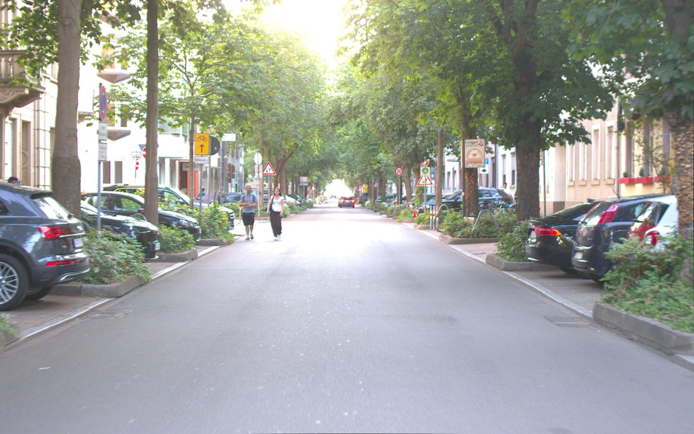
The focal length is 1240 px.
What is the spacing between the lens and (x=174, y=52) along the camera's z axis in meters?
30.3

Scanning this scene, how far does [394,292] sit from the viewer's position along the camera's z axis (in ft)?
66.0

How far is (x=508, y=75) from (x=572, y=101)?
4.11 metres

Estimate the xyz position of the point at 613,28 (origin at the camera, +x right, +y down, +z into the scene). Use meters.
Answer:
(3.15, -2.14, 14.49)

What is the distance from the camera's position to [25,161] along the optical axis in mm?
38909

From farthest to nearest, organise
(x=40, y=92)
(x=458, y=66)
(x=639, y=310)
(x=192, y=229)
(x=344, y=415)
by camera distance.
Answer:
(x=40, y=92), (x=192, y=229), (x=458, y=66), (x=639, y=310), (x=344, y=415)

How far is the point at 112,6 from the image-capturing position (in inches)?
981

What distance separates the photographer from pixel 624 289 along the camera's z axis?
15.3 meters

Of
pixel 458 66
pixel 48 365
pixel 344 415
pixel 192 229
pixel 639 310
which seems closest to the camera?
pixel 344 415

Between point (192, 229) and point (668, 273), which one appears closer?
point (668, 273)

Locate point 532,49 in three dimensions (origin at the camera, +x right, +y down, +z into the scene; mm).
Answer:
(3623, -3129, 23943)

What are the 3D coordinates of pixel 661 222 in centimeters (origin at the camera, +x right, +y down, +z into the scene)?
(430, 14, 1682)

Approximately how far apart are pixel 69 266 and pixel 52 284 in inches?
12.8

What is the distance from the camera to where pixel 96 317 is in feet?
54.5

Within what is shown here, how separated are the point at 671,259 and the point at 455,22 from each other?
10.7 meters

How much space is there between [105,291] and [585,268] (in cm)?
751

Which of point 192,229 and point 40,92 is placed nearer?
point 192,229

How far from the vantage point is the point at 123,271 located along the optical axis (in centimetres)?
2037

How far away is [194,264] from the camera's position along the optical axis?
2829cm

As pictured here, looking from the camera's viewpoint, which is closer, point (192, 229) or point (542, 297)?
point (542, 297)

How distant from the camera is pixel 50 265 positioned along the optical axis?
52.1 ft

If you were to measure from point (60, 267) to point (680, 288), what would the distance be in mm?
7732

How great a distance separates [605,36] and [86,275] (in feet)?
24.4
